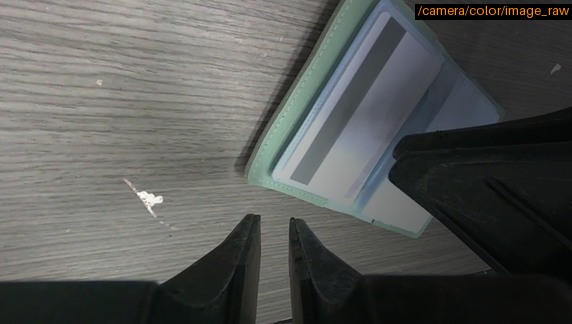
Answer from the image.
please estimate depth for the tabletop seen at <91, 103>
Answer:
129mm
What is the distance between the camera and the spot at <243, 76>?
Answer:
152mm
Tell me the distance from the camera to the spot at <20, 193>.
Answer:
130mm
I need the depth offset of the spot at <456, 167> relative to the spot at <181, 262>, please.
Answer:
-38mm
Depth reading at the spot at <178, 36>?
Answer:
133mm
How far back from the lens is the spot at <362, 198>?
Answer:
207mm
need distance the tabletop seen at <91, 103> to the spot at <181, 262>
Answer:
88mm
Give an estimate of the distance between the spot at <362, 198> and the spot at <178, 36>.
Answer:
129mm
